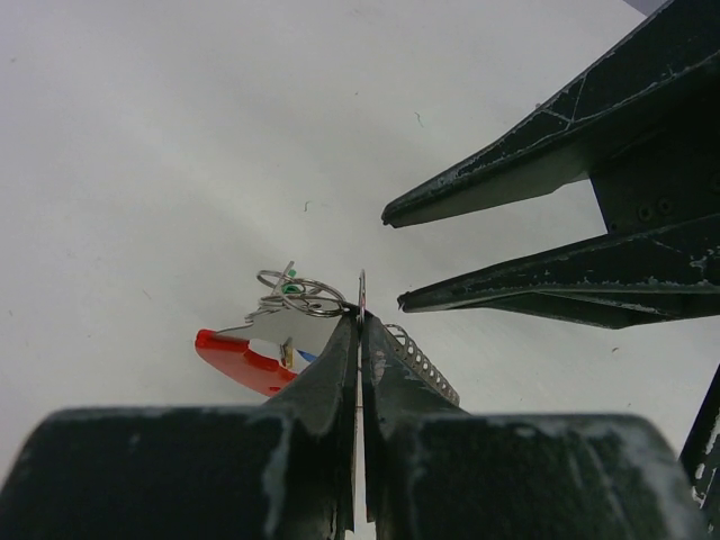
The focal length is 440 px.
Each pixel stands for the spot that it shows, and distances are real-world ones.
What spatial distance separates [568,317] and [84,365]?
0.824 feet

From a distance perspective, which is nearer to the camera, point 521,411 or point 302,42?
point 521,411

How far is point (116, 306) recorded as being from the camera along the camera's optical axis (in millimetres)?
263

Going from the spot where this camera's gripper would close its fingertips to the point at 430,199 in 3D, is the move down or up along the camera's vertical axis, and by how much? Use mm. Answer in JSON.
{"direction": "up", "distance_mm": 39}

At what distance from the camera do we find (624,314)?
146mm

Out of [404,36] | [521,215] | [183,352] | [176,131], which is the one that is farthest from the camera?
[404,36]

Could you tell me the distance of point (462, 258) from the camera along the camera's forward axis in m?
0.326

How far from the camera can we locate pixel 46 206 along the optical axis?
0.924 feet

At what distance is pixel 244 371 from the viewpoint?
18.2cm

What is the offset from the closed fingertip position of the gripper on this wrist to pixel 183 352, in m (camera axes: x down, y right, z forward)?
(0.030, -0.106, 0.110)

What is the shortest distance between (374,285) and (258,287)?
0.077m

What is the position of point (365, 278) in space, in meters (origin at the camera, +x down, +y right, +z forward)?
(0.006, -0.001, 0.299)

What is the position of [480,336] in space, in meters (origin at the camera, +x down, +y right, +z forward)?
(0.047, 0.078, 0.301)

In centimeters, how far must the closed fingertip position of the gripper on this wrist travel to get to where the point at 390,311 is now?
14.9

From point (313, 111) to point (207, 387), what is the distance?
229 mm

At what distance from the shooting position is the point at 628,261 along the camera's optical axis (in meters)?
0.097

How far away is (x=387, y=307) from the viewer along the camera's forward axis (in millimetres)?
297

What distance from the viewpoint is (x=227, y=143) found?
329 millimetres

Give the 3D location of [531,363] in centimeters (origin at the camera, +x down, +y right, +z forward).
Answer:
(6.5, 11.3, 30.0)

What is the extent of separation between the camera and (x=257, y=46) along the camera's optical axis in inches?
14.90

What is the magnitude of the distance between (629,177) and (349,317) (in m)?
0.100

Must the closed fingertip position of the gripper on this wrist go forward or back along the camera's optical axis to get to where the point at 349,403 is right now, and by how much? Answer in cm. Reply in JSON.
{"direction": "back", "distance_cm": 6.9}

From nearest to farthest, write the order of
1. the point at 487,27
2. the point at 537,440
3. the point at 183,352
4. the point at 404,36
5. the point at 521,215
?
the point at 537,440
the point at 183,352
the point at 521,215
the point at 404,36
the point at 487,27

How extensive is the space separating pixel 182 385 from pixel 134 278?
0.076 m

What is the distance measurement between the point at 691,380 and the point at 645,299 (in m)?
0.262

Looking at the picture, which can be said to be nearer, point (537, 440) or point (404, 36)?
point (537, 440)

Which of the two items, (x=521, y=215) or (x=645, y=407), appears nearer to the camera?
(x=645, y=407)
